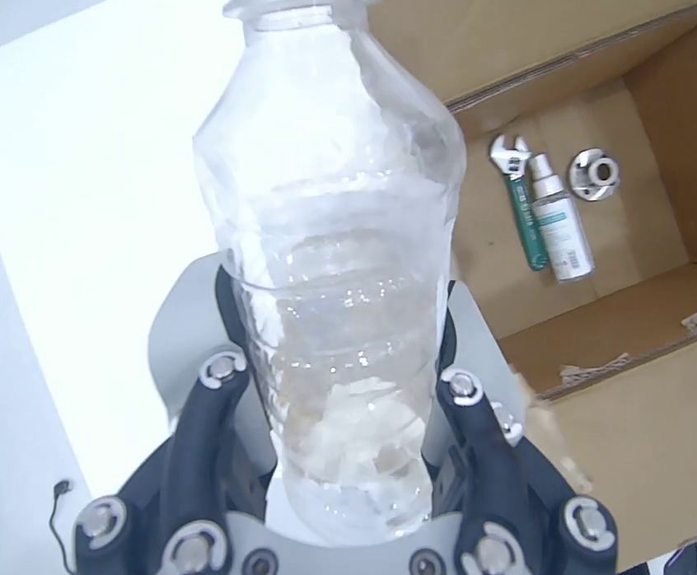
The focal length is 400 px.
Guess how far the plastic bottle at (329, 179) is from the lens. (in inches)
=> Approx. 3.4in.
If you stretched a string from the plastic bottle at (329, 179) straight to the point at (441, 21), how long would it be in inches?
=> Approx. 9.7in.
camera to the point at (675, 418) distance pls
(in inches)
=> Approx. 11.0in.
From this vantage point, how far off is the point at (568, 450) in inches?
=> Approx. 11.2in.
